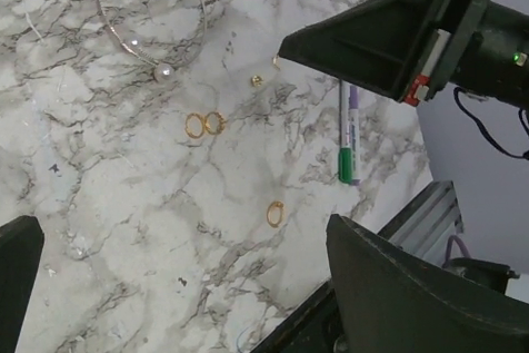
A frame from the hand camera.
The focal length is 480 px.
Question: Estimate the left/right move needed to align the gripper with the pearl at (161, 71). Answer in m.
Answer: 0.026 m left

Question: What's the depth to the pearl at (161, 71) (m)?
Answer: approx. 0.381 m

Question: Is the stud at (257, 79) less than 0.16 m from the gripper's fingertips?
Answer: no

